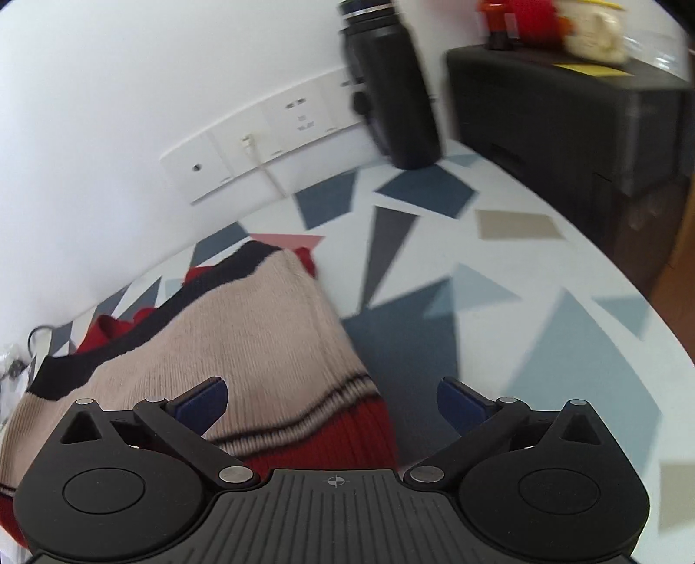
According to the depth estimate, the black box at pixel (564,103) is 20.3 cm from the camera.
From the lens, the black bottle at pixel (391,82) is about 32.6 cm away.
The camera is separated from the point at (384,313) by 27.0 cm.
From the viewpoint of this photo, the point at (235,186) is 46.7 cm away.
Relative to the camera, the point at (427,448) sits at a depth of 18.4 cm.
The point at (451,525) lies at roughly 4.4 cm from the camera.
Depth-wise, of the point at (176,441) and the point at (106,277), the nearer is the point at (176,441).
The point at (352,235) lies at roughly 35.5 cm from the camera.
